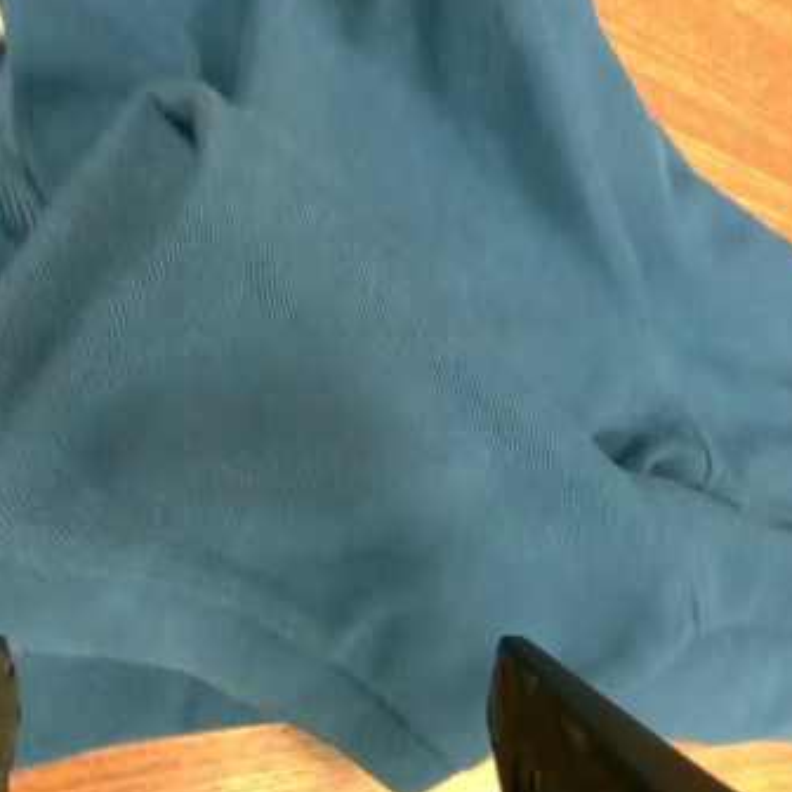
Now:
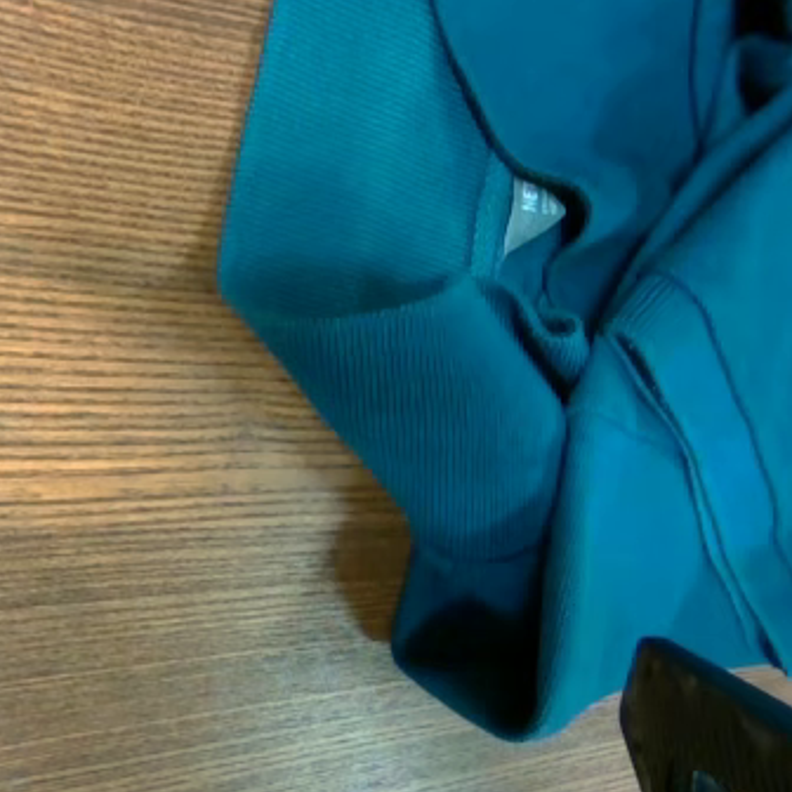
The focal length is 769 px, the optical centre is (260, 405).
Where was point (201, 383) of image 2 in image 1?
hidden
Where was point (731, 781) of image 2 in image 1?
on the gripper
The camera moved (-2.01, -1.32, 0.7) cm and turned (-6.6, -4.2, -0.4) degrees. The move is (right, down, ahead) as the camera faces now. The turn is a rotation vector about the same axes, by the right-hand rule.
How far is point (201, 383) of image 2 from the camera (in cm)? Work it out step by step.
In image 1: hidden, so can't triangulate
Depth ≈ 16.5 cm
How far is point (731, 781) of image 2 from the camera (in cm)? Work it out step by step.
In image 1: it moves with the camera, so can't triangulate
Depth ≈ 7.5 cm
